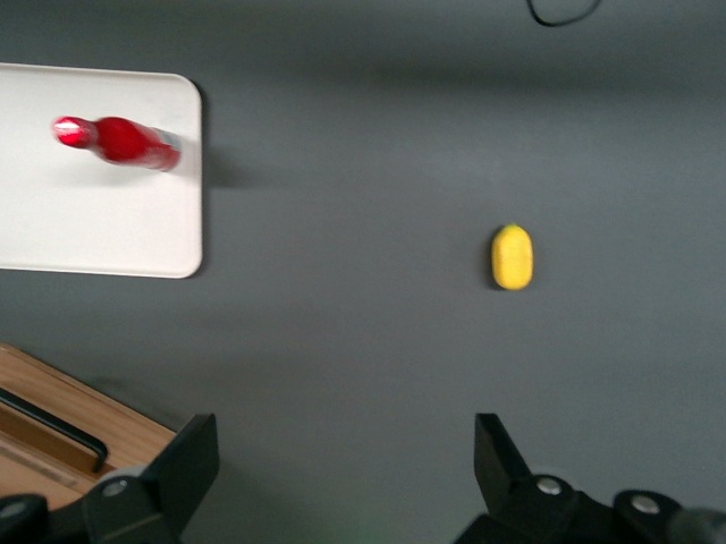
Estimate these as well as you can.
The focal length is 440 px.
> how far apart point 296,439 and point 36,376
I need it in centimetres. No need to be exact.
37
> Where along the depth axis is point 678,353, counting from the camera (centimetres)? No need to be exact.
64
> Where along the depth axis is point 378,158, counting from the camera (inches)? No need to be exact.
23
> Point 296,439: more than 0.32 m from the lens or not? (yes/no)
Yes
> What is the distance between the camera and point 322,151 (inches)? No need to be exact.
23
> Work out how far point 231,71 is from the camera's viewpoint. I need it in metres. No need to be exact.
0.56
